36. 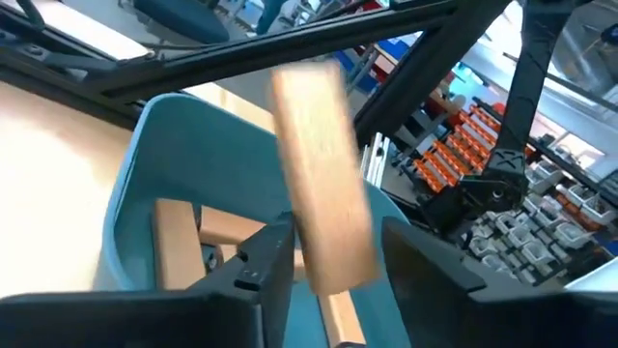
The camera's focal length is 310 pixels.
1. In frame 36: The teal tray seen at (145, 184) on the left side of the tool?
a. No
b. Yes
b
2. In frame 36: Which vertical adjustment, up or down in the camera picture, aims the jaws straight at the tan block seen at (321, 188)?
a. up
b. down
a
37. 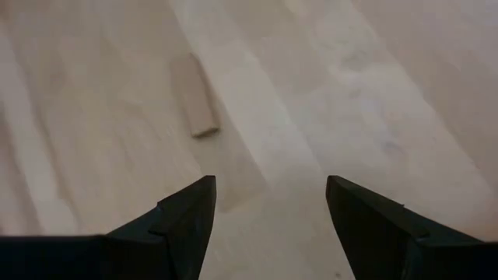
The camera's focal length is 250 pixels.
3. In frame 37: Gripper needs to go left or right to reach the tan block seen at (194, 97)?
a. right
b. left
b
